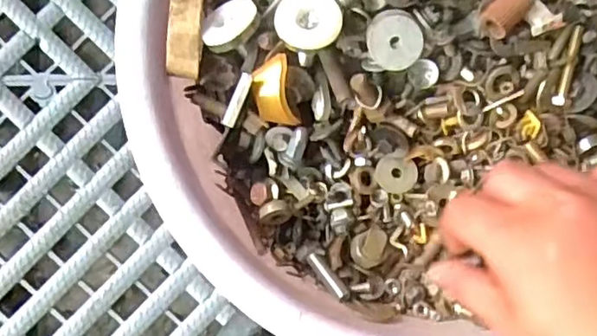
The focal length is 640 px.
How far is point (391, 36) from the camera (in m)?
0.341
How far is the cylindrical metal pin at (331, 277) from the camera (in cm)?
38.1
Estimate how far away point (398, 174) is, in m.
0.377
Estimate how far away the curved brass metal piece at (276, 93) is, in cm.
35.3
